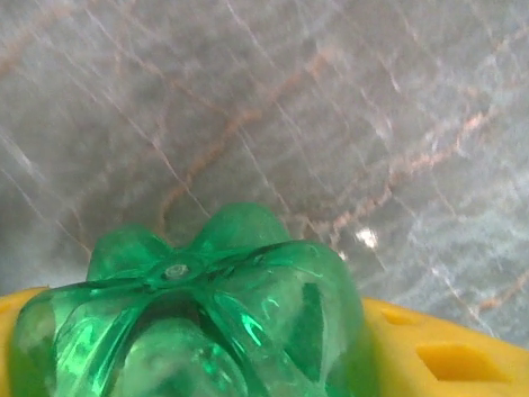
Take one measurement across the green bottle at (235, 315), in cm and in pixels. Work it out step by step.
Actual size ≈ 6.2 cm
Edge pixels: (19, 315), (362, 315)
Apparent size = 362 - 19 = 343 px
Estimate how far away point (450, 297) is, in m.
0.120
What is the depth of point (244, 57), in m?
0.109
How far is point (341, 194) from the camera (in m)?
0.115
